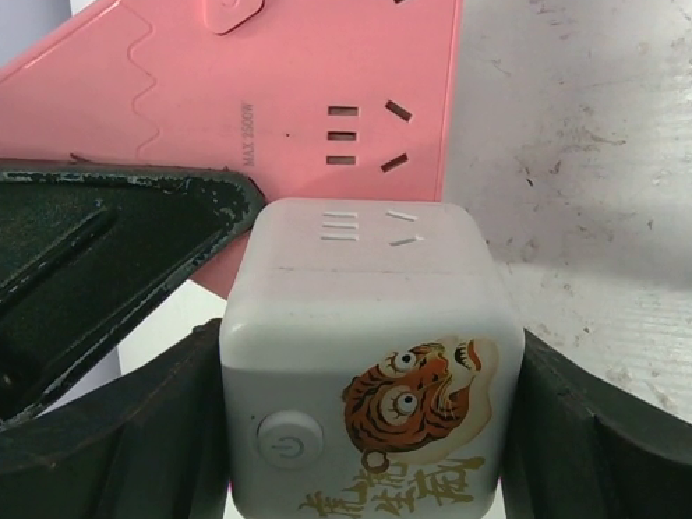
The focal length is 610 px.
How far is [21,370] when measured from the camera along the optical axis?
0.483 feet

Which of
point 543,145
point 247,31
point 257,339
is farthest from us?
point 543,145

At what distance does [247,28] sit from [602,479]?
11.7 cm

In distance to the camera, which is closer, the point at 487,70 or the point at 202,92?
the point at 202,92

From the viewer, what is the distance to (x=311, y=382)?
10.9cm

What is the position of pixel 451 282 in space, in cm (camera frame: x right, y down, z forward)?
(2.0, 0.4, 11.5)

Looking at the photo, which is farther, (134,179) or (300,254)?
(134,179)

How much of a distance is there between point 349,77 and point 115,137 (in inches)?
2.27

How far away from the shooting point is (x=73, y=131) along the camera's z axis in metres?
0.145

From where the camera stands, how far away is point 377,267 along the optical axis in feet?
0.392

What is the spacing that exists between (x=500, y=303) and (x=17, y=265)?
110 millimetres

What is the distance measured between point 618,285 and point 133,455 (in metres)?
0.170

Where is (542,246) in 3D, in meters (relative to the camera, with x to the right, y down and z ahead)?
(0.073, -0.005, 0.221)

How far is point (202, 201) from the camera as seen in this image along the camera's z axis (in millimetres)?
152

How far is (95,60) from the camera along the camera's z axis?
14.1 cm

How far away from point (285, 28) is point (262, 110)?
0.065 ft

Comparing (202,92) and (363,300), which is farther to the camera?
(202,92)

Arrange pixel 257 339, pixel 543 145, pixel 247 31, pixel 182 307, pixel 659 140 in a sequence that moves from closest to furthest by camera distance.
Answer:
pixel 257 339
pixel 247 31
pixel 659 140
pixel 543 145
pixel 182 307

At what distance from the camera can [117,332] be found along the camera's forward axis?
151 millimetres

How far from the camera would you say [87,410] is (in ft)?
0.295

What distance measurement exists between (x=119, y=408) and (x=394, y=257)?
0.190 feet

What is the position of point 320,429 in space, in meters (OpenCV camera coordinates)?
(-0.005, 0.031, 0.112)

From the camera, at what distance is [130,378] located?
104mm
